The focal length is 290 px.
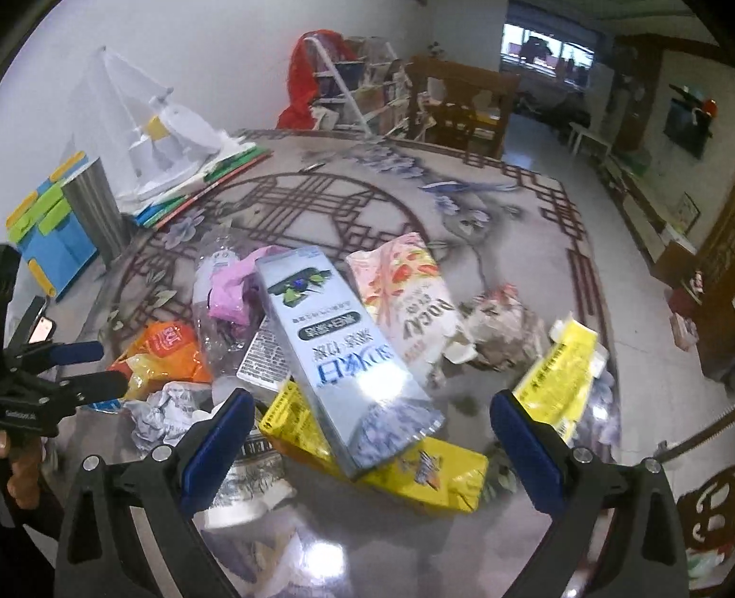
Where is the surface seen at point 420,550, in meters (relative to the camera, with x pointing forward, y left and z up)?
(0.144, -0.036, -0.172)

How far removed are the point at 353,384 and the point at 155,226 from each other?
44.9 centimetres

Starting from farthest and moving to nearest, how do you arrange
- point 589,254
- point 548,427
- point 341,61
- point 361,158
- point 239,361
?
1. point 341,61
2. point 361,158
3. point 589,254
4. point 239,361
5. point 548,427

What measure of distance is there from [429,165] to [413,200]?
14.5 cm

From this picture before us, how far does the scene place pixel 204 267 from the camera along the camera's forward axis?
237 mm

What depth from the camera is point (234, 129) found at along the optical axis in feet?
2.39

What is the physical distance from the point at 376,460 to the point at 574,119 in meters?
5.21

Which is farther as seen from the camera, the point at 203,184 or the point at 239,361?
the point at 203,184

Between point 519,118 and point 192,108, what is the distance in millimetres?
5226

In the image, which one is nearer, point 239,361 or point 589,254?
point 239,361

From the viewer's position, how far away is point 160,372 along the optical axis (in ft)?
0.60

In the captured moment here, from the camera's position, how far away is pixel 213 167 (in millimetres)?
436

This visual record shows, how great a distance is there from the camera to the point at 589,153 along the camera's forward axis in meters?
2.92

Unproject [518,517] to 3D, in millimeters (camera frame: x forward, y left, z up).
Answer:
(152, -113, -162)

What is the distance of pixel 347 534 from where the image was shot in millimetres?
153

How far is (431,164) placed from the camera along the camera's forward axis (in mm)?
504

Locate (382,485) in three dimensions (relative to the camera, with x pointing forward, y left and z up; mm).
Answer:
(130, -7, -97)

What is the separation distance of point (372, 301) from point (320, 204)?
223 millimetres

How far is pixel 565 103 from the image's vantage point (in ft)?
10.01

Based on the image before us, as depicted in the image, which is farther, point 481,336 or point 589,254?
point 589,254

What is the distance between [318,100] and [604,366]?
1140 millimetres

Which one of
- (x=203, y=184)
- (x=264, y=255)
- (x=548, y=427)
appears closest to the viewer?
(x=548, y=427)

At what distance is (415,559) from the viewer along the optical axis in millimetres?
139
